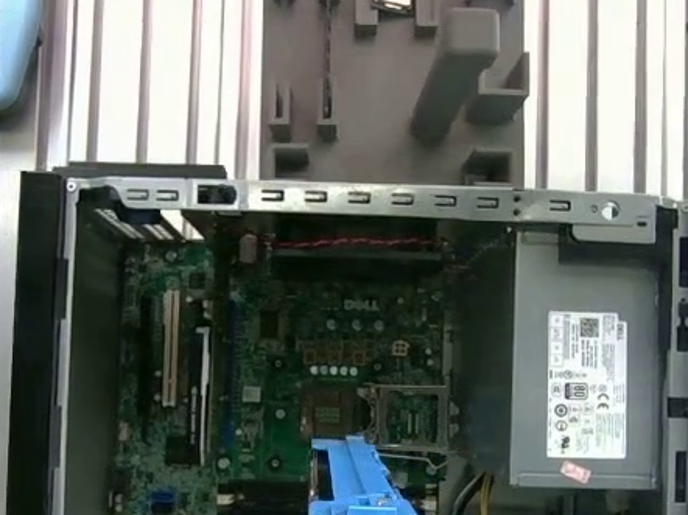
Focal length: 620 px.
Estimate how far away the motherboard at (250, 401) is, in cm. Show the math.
Actual size ≈ 24.5 cm
Opposite edges: (120, 395), (451, 411)
Apparent size = √((451 - 120)² + (411 - 395)²) = 331 px
Depth = focal length · actual size / apparent size = 620 · 24.5 / 331 = 45.9 cm
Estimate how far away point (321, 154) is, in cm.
48.1
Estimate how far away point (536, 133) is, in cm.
49.5
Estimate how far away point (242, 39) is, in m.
0.494
